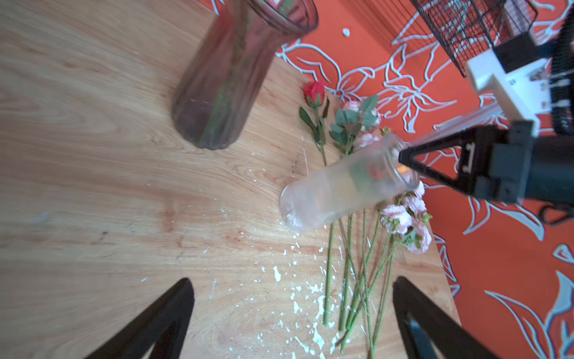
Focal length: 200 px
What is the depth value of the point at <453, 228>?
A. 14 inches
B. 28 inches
B
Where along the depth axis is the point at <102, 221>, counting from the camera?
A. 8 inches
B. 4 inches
A
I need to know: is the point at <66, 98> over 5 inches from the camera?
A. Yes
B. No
A
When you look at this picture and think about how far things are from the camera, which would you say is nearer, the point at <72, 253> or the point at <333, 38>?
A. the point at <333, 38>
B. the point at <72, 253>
B
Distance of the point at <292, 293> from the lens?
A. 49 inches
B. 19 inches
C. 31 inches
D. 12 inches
D
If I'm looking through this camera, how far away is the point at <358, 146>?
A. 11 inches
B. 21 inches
B
